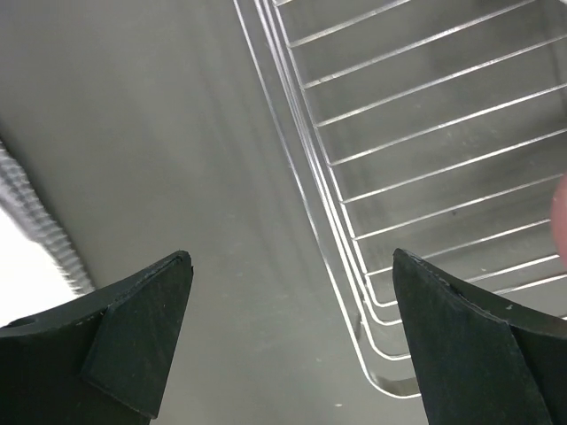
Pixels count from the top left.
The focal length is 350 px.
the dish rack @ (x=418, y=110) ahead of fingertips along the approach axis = 152mm
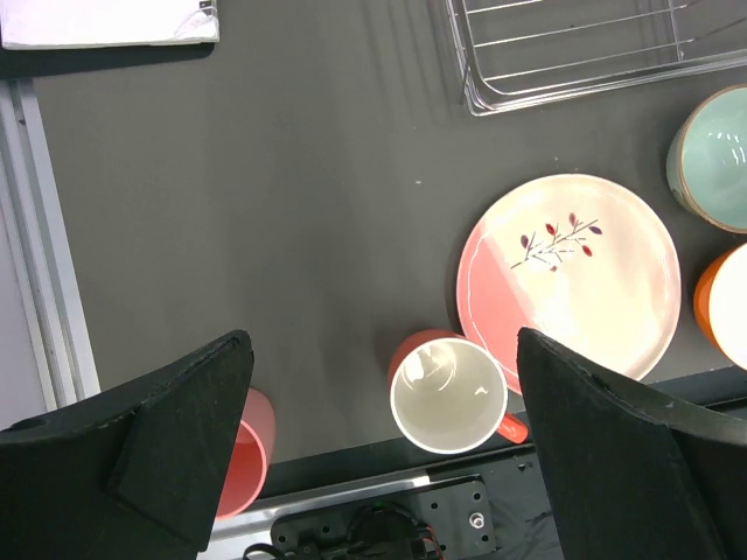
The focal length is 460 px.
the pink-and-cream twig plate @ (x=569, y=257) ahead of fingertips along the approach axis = 204mm
